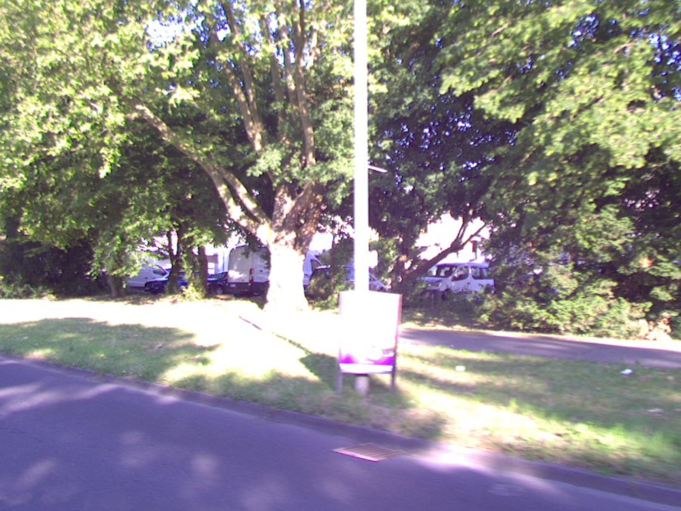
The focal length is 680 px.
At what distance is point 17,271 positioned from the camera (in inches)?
1446

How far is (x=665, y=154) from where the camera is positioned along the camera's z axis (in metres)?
15.5

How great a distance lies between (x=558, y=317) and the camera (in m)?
14.9

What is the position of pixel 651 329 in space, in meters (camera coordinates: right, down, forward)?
(6.79, 1.58, 14.41)

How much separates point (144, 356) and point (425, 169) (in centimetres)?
1592

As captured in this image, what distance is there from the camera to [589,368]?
8362 millimetres

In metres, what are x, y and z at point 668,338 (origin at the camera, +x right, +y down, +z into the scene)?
(6.57, 1.61, 13.19)

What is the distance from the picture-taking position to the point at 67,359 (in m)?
11.2

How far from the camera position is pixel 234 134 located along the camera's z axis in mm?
30573

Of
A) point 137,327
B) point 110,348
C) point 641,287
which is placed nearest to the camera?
point 110,348

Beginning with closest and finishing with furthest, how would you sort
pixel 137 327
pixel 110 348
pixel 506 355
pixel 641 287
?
pixel 506 355 < pixel 110 348 < pixel 137 327 < pixel 641 287

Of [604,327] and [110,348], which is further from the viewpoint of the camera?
[604,327]

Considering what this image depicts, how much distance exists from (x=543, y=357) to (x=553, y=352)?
121 centimetres

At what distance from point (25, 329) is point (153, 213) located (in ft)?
37.2

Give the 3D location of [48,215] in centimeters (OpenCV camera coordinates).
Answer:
(-1400, -189, 3382)

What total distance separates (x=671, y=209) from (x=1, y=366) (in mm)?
13986

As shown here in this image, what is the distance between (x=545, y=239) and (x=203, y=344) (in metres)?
9.61

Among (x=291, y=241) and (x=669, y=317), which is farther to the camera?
(x=291, y=241)

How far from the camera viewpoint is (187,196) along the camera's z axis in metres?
29.6

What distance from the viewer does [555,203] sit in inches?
607

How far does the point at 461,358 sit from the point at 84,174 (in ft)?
76.5

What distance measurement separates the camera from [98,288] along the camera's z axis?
130 feet

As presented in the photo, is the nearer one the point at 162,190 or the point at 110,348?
the point at 110,348
